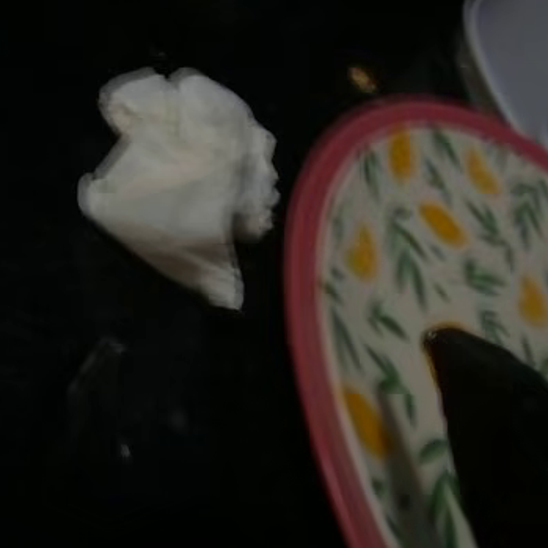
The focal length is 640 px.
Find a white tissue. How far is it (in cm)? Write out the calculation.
Location: (186, 178)
Opposite edges: (110, 152), (270, 212)
Apparent span = sqrt((270 - 110)^2 + (212 - 152)^2) = 171 px
Actual span ≈ 4.3 cm
Depth = focal length * actual span / apparent span = 640 * 4.3 / 171 = 16.1 cm
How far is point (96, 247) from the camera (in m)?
0.146
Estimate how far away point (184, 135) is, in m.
0.156
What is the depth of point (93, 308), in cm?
13.7
